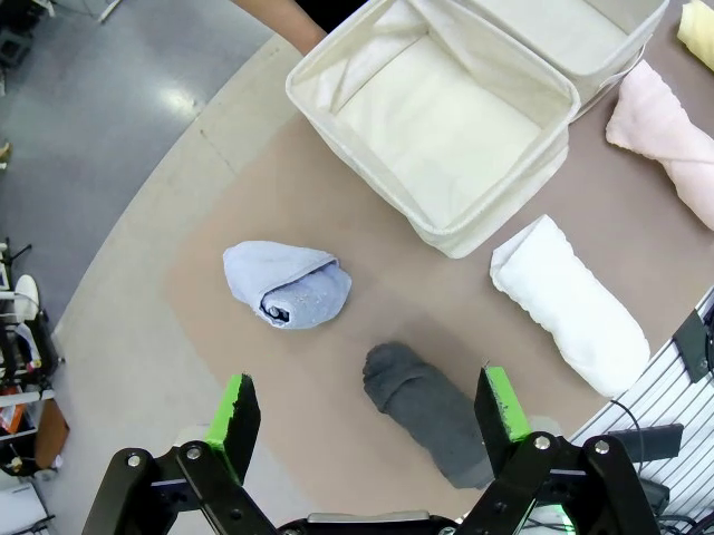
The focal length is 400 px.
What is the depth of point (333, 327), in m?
0.536
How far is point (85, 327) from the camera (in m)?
1.923
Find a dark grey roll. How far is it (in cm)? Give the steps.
Position in the image: (407, 389)
Endpoints: (411, 435), (457, 389)
Size in the image = √((457 − 411)² + (435 − 389)²) = 65 px
Actual size ≈ 7.5 cm
Distance = focal length × actual size ÷ size in the image = 400 × 7.5 ÷ 65 = 46.2 cm
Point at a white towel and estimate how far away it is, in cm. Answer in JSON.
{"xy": [537, 268], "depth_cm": 39.3}
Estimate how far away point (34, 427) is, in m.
2.104
